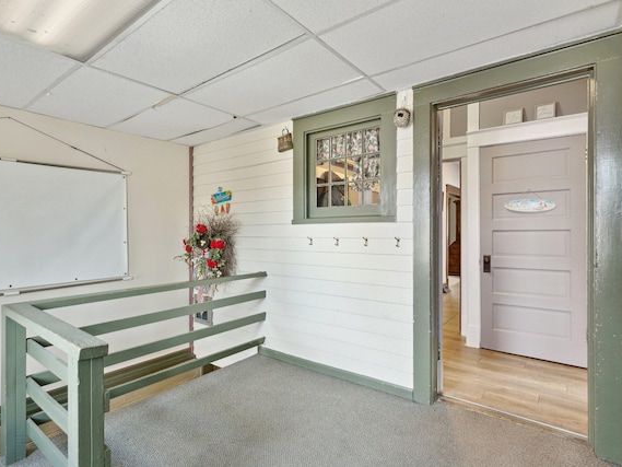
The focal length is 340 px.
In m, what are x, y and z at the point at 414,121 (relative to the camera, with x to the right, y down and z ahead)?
(0.77, -0.83, 2.56)

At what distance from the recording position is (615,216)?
1.89 m

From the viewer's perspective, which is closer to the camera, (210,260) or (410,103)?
(410,103)

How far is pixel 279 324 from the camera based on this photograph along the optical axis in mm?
3379

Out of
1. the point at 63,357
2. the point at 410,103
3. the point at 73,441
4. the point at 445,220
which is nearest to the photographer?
the point at 73,441

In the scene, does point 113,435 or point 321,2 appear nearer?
point 321,2

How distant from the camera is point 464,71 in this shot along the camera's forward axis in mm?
2326

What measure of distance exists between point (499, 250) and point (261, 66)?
305 centimetres

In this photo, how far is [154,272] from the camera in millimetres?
3790

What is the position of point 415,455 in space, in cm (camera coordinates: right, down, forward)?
(60, 127, 198)

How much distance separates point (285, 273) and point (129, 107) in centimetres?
200

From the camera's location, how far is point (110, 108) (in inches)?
110

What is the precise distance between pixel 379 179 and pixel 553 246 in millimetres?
2013

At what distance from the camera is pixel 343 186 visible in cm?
304

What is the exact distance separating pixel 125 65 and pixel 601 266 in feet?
9.99

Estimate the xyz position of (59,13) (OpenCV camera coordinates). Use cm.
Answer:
(-125, -109, 164)

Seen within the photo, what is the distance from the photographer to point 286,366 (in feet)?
10.5

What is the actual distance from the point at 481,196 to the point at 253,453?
10.9 feet

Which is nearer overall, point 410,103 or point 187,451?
point 187,451

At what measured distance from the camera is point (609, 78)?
6.25 ft

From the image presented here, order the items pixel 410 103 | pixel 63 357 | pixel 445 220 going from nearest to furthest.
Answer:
pixel 410 103 → pixel 63 357 → pixel 445 220

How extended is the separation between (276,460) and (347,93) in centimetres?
253

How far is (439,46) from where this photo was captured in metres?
2.00
